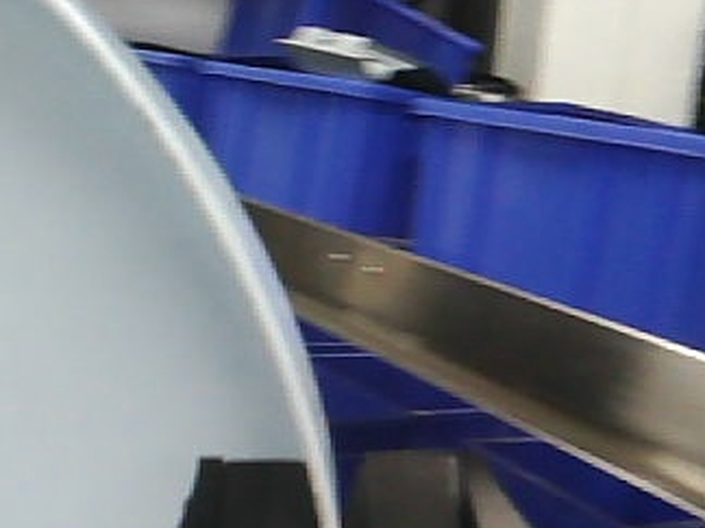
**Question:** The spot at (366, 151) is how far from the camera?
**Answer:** 1171mm

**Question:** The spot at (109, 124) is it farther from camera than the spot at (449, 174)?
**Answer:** no

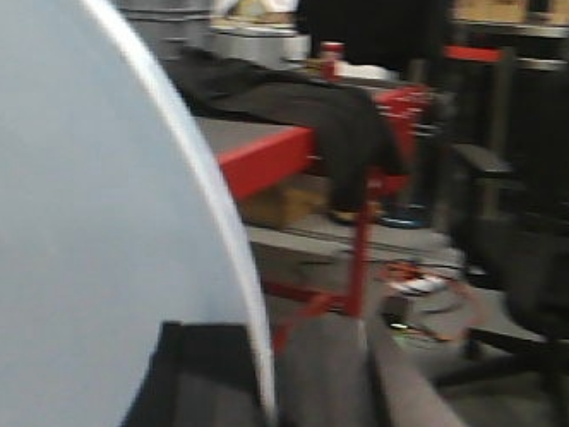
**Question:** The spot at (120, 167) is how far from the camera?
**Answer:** 125mm

